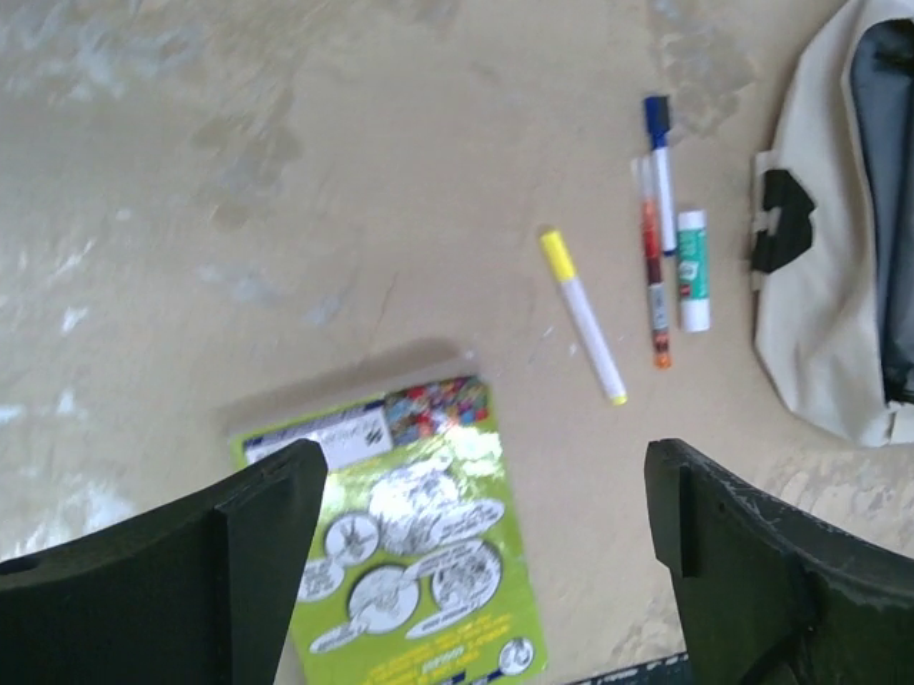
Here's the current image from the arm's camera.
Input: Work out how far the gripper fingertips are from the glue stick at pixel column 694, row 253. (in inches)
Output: The gap is 12 in.
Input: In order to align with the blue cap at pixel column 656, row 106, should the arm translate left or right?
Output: It's right for the blue cap at pixel column 656, row 106.
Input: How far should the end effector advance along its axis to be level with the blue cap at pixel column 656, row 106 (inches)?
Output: 12 in or so.
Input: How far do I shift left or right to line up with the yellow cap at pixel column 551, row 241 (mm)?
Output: 24 mm to the right, more or less.
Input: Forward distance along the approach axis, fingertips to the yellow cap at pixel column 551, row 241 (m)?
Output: About 0.21 m, forward only.
